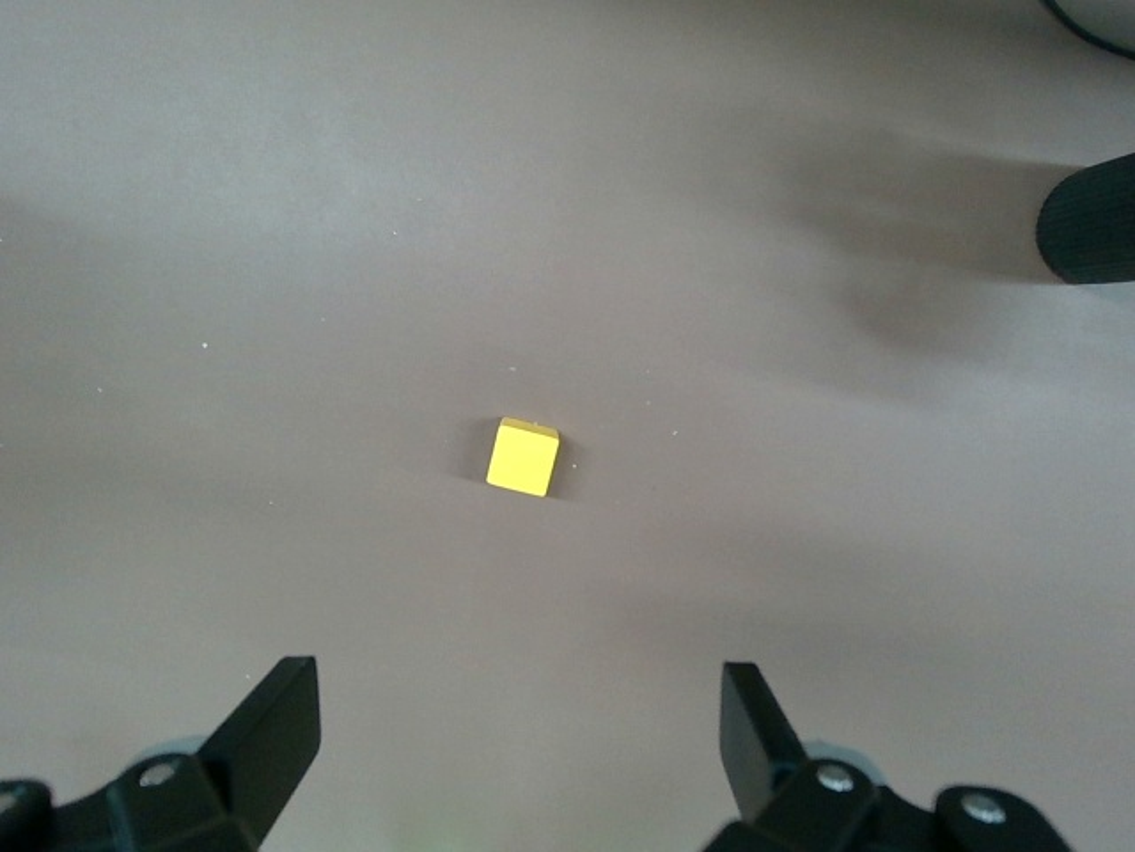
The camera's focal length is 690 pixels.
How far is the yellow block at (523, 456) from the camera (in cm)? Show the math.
Physical size: about 5.6 cm
Edge pixels: (515, 490), (532, 423)
Apparent size = sqrt((532 - 515)^2 + (490 - 423)^2) = 69 px
Distance = focal length * physical size / apparent size = 690 * 5.6 / 69 = 56.0 cm
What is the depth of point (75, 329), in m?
0.59
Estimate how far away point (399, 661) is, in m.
0.64
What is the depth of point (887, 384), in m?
0.60
